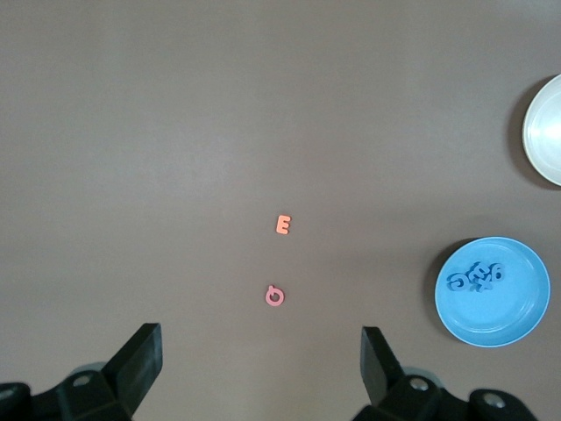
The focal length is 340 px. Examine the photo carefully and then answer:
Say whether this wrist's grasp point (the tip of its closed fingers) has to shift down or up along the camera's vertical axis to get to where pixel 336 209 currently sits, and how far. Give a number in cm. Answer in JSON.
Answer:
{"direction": "up", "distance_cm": 7.1}

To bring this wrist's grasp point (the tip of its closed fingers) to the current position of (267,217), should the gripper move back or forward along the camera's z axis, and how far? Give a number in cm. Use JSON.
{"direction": "forward", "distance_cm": 44.4}

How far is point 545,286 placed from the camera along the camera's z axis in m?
0.583

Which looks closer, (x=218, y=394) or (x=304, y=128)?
(x=304, y=128)

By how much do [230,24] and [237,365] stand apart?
61.2cm

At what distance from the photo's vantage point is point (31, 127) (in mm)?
603

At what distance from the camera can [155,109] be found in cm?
59.5

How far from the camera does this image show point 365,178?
598mm

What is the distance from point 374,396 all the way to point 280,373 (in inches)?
22.01

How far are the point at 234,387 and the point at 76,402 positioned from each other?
23.85 inches

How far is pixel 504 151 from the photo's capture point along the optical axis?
588 millimetres

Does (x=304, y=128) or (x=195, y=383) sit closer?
(x=304, y=128)

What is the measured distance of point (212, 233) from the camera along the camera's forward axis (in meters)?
0.614

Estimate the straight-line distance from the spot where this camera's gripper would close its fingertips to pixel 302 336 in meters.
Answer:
0.493

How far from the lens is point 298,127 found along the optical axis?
1.944 ft

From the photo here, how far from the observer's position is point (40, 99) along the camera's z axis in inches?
23.56

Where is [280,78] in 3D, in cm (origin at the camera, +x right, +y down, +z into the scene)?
(-0.6, -23.4, 58.5)

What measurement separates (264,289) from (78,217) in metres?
0.364

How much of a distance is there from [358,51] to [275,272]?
0.411 meters

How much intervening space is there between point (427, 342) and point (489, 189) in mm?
299

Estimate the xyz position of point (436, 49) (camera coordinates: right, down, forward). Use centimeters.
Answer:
(26.1, -28.1, 57.5)

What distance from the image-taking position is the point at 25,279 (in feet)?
2.067

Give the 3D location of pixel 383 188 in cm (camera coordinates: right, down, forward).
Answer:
(17.7, -4.6, 59.9)

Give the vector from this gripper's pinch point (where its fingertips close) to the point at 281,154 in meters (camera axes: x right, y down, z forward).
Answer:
(0.008, -0.166, 0.433)
